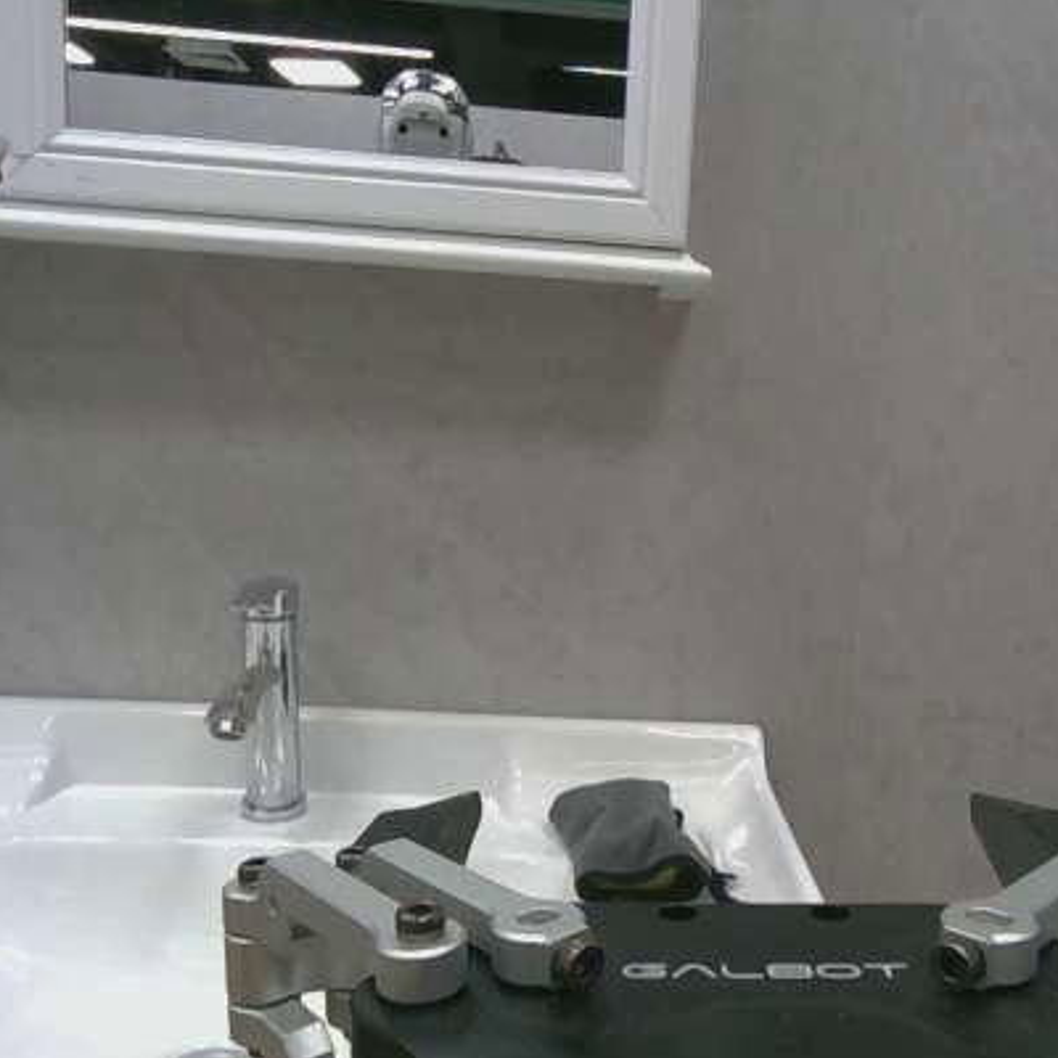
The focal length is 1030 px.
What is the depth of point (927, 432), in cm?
87.9
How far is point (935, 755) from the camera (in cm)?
93.3
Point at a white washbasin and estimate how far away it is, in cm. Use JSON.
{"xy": [40, 847], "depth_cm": 74.7}
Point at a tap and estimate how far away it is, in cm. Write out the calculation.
Pixel: (271, 622)
Edges: (249, 583), (258, 819)
Apparent size = sqrt((258 - 249)^2 + (819 - 583)^2) = 236 px
Real size ≈ 18.8 cm
Depth = focal length * real size / apparent size = 1030 * 18.8 / 236 = 82.1 cm
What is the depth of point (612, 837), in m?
0.731
